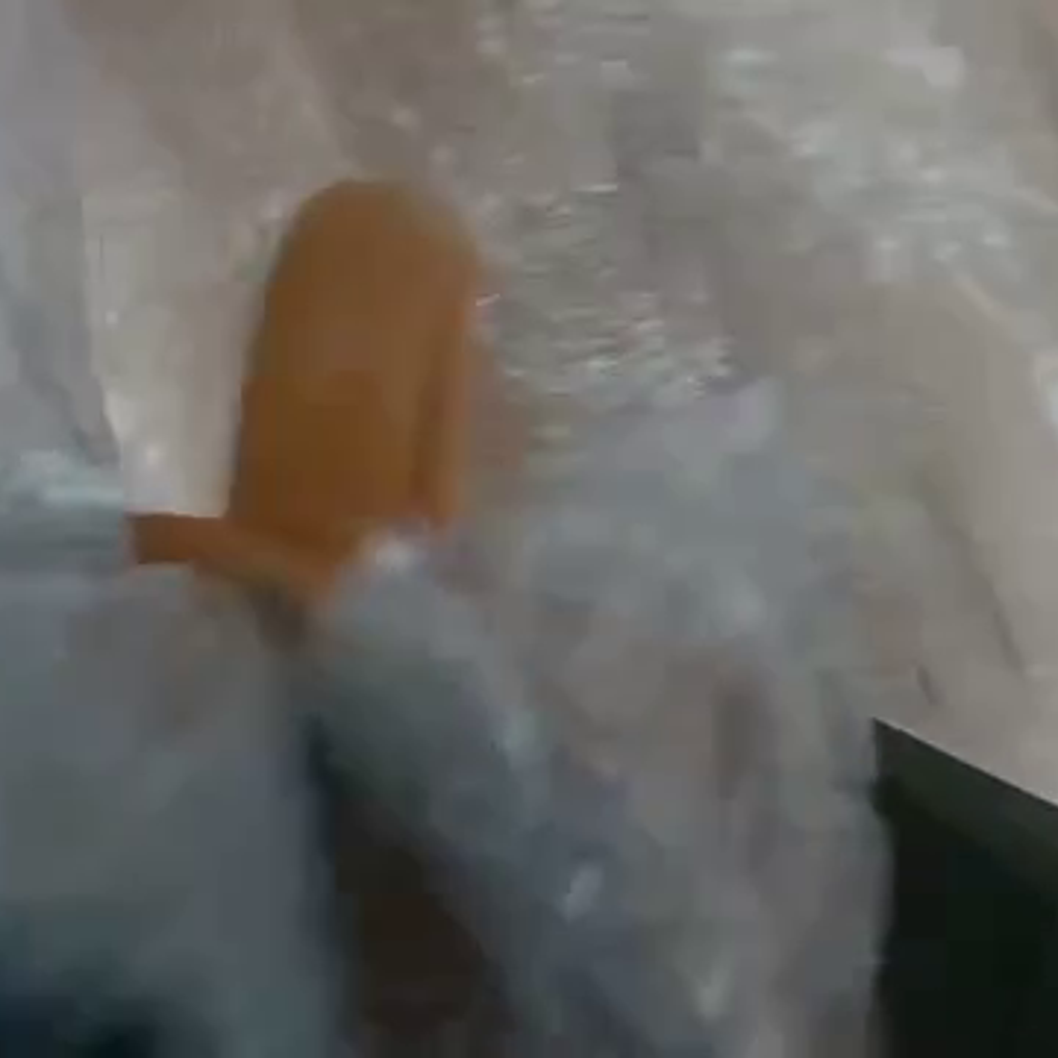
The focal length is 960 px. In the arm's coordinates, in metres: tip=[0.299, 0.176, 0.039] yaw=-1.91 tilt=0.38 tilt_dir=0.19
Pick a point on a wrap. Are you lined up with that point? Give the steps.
Wrap: at (724, 442)
Going straight down, the gripper lands at: (553, 635)
Offset right in the picture: about 0.026 m
Offset up in the picture: about 0.031 m
Picture right, in the arm's axes = (cos(yaw), sin(yaw)) = (cos(-1.91), sin(-1.91)) = (-0.333, -0.943)
Picture up, in the arm's axes = (-sin(yaw), cos(yaw)) = (0.943, -0.333)
Move = offset right * picture right + offset up * picture up = 0.026 * (-0.333, -0.943) + 0.031 * (0.943, -0.333) = (0.021, -0.035) m
New position = tip + move = (0.299, 0.176) + (0.021, -0.035) = (0.320, 0.141) m
Distance to move = sqrt(0.021^2 + (-0.035)^2) = 0.041 m
Lined up (within 0.02 m)? 0.041 >= 0.02, so no
